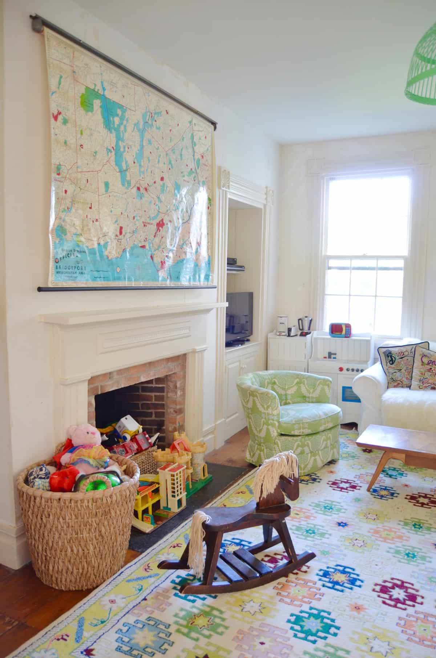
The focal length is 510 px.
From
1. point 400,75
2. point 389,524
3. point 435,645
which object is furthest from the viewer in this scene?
point 400,75

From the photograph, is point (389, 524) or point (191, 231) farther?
point (191, 231)

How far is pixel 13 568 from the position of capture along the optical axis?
2.42m

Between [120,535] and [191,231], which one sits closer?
[120,535]

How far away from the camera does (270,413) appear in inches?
137

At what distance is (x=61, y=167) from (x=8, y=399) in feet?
3.68

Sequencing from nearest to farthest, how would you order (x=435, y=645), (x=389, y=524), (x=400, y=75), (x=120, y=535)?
(x=435, y=645) → (x=120, y=535) → (x=389, y=524) → (x=400, y=75)

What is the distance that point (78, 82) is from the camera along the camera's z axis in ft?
8.22

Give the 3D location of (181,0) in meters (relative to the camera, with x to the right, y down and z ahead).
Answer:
(-0.18, -1.65, 2.54)

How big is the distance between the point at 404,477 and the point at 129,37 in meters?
3.38

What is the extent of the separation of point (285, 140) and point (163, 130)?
2296 millimetres

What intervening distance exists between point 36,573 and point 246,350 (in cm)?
283

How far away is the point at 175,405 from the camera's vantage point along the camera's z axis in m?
3.70

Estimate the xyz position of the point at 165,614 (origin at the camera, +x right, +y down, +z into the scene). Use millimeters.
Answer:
(-218, 1183, 2104)

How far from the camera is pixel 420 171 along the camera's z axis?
4.81m

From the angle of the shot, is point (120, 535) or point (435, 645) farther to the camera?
point (120, 535)

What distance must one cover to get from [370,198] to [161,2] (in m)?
3.13

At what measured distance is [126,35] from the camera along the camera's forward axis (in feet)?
9.54

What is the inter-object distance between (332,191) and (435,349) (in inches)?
74.8

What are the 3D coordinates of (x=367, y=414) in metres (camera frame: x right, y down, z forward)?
(1.24, 0.71, 4.21)

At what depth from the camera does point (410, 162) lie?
485 cm

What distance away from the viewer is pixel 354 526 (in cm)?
288

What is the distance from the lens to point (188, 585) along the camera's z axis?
2.20m
